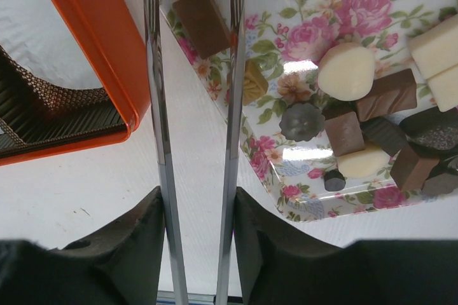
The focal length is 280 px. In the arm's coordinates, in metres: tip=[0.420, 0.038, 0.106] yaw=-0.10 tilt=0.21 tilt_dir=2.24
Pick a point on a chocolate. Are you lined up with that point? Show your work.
Chocolate: at (391, 98)
Where the gripper would land: (216, 105)
Offset right in the picture ≈ 0.110 m
Offset up in the picture ≈ 0.026 m
Picture right, in the arm's axes = (cos(yaw), sin(yaw)) = (cos(-0.10), sin(-0.10)) = (0.995, -0.100)
Picture up, in the arm's axes = (-sin(yaw), cos(yaw)) = (0.100, 0.995)
Move = offset right * picture right + offset up * picture up = 0.110 * (0.995, -0.100) + 0.026 * (0.100, 0.995) = (0.112, 0.015) m
Goal = tip + move = (0.420, 0.038) + (0.112, 0.015) = (0.532, 0.053) m
Length of the move = sqrt(0.112^2 + 0.015^2) = 0.113 m
Lined up (within 0.02 m)? 0.113 >= 0.02, so no
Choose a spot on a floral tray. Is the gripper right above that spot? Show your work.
Floral tray: at (296, 28)
Where the gripper would land: (216, 105)
Offset right in the picture ≈ 0.047 m
Offset up in the picture ≈ 0.060 m
Picture right, in the arm's axes = (cos(yaw), sin(yaw)) = (cos(-0.10), sin(-0.10)) = (0.995, -0.100)
Picture up, in the arm's axes = (-sin(yaw), cos(yaw)) = (0.100, 0.995)
Move = offset right * picture right + offset up * picture up = 0.047 * (0.995, -0.100) + 0.060 * (0.100, 0.995) = (0.053, 0.055) m
Goal = tip + move = (0.420, 0.038) + (0.053, 0.055) = (0.473, 0.093) m
Length of the move = sqrt(0.053^2 + 0.055^2) = 0.076 m
Lined up (within 0.02 m)? 0.076 >= 0.02, so no
